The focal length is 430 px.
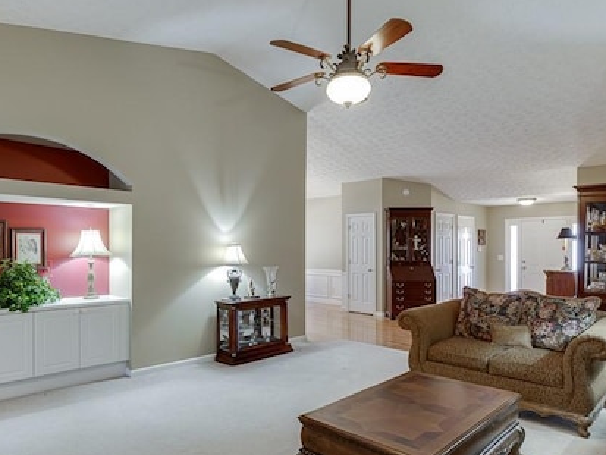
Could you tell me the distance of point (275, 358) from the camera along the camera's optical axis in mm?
5029

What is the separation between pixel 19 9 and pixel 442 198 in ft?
27.1

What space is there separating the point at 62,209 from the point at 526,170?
23.1ft

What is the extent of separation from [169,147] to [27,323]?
2251 mm

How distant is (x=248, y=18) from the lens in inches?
162

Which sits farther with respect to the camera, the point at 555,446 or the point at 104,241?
the point at 104,241

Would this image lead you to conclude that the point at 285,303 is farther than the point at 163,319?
Yes

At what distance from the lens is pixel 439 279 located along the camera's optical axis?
931 centimetres

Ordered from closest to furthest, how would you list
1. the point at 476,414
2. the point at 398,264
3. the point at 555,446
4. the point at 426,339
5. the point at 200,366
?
the point at 476,414 < the point at 555,446 < the point at 426,339 < the point at 200,366 < the point at 398,264

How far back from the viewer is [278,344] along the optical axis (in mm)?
5253

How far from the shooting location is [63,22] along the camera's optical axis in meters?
3.67

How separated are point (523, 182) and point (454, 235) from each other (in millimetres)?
2025

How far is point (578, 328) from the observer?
3.49 metres

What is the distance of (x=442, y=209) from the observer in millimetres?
9574

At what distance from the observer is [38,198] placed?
3741mm

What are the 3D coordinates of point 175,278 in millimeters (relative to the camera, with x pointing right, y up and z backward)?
(-1433, -568, -4656)

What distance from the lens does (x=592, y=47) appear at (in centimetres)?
434

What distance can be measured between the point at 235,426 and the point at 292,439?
1.54 feet

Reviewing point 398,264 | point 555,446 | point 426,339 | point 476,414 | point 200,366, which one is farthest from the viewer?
point 398,264

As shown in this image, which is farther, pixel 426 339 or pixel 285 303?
pixel 285 303

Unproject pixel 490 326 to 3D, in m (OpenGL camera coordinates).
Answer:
(1.67, -0.90, -3.96)

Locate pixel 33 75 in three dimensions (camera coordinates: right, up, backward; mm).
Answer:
(-2382, 1334, -3656)

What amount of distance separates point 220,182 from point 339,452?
365cm
